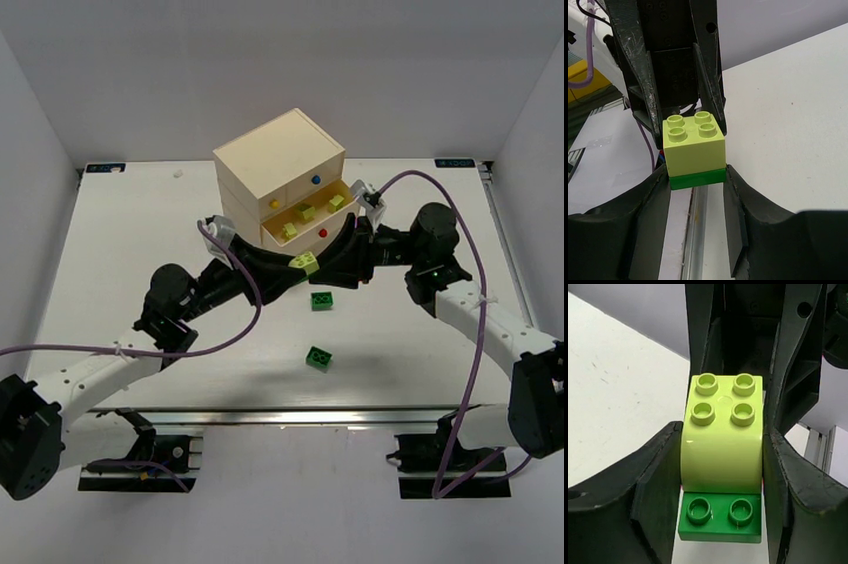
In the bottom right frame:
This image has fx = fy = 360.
Camera-to-lime brick near 722,429 range (centimetres)? No need to be exact. Spell it out.
Fourteen centimetres.
The length of the green brick near 719,515 is what (centimetres)? No need to be exact. Spell it out.
Three centimetres.
